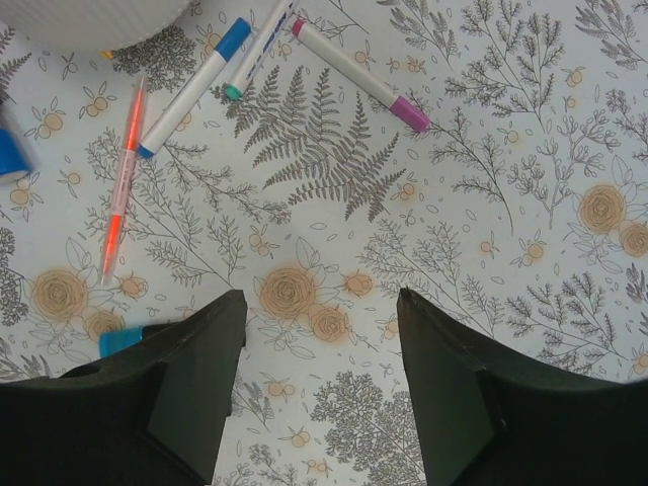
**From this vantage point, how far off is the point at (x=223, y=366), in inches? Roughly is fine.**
around 5 inches

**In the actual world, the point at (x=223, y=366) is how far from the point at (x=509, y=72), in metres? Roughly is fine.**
around 0.31 metres

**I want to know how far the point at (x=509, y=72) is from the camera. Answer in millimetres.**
around 307 millimetres

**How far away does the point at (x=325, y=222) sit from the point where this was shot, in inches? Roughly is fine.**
around 12 inches

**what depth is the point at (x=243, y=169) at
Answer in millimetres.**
around 299 millimetres

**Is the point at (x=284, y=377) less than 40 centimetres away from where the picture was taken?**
yes

